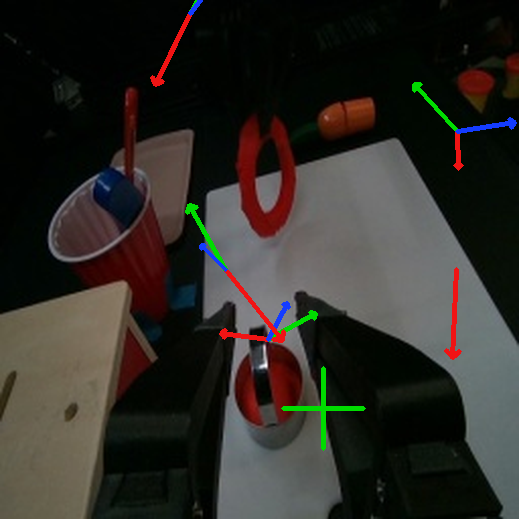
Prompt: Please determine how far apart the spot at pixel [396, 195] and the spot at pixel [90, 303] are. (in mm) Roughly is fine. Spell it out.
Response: Three hundred forty millimetres

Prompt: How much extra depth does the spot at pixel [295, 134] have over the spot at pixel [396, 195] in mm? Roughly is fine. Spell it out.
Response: Seventy-five millimetres

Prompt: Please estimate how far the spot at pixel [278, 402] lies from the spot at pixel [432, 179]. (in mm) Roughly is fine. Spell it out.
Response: Two hundred eighty-six millimetres

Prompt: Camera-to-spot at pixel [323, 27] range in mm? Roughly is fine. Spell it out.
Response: Six hundred sixty-eight millimetres

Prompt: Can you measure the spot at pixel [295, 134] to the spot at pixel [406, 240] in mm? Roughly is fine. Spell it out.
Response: One hundred ninety-eight millimetres

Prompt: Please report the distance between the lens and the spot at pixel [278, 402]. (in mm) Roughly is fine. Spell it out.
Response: Two hundred sixty-three millimetres

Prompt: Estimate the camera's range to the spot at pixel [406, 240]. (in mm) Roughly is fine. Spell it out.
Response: Three hundred fifty millimetres

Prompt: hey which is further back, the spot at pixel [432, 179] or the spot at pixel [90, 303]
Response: The spot at pixel [432, 179]

